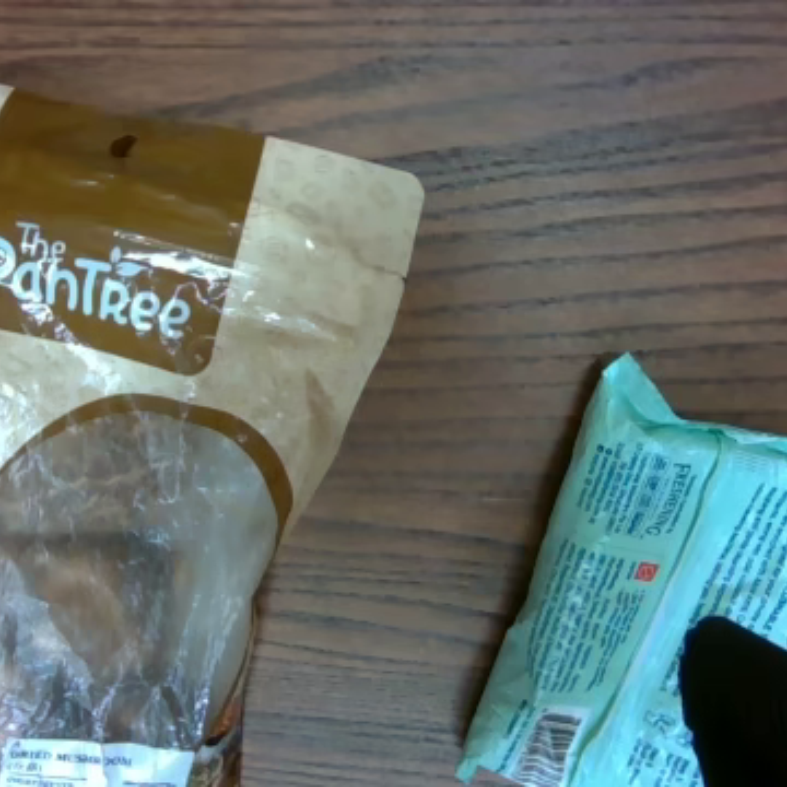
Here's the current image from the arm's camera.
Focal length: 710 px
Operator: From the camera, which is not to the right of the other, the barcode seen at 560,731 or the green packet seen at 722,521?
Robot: the barcode
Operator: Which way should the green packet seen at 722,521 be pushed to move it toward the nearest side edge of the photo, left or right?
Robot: right
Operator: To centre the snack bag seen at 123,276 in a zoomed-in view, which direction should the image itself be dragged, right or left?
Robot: right
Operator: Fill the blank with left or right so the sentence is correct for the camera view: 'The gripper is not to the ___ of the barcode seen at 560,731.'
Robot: right
